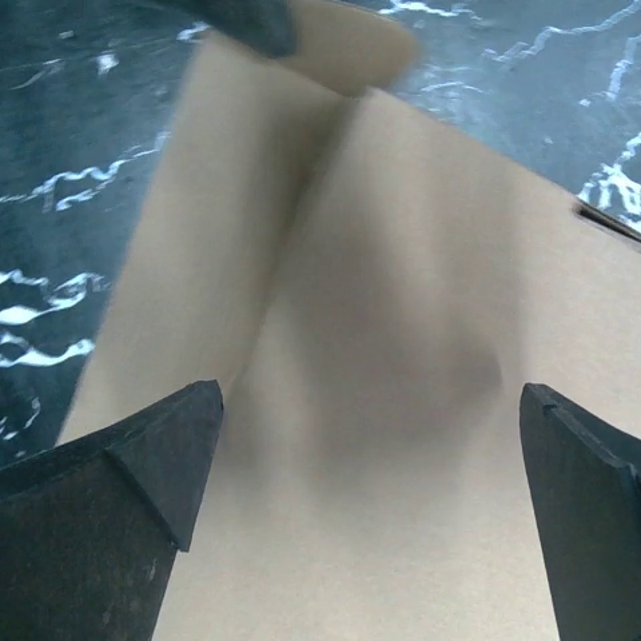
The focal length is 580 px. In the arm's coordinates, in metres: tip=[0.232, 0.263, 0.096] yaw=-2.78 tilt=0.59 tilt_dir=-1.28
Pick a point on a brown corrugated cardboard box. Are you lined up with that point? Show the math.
Brown corrugated cardboard box: pixel (369, 274)
Spot straight below the gripper: (365, 372)
Error right in the picture ≈ 0.001 m
Error up in the picture ≈ 0.028 m
Picture right, in the arm's axes = (cos(yaw), sin(yaw)) = (cos(-2.78), sin(-2.78)) = (-0.935, -0.354)
Picture up, in the arm's axes = (-sin(yaw), cos(yaw)) = (0.354, -0.935)
Move = error right × picture right + error up × picture up = 0.001 × (-0.935, -0.354) + 0.028 × (0.354, -0.935) = (0.009, -0.027) m
New position = tip + move = (0.232, 0.263) + (0.009, -0.027) = (0.241, 0.236) m
Length of the move = √(0.009² + (-0.027)²) = 0.028 m
Lined up (within 0.02 m)? 0.028 ≥ 0.02, so no
